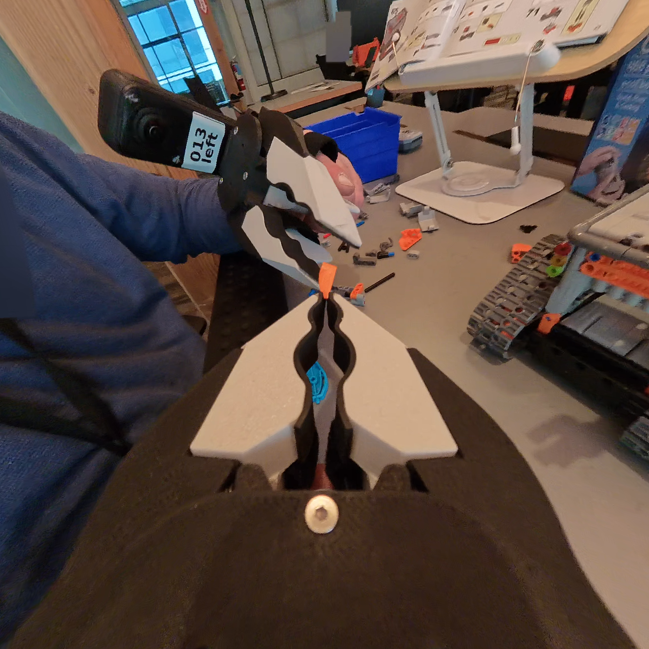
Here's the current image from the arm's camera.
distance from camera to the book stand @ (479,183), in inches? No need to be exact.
18

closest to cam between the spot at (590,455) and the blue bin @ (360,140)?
spot at (590,455)

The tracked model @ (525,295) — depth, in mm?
215

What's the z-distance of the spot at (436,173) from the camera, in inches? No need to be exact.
22

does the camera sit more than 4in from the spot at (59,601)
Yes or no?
No.

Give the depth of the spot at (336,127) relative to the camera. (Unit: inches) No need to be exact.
27

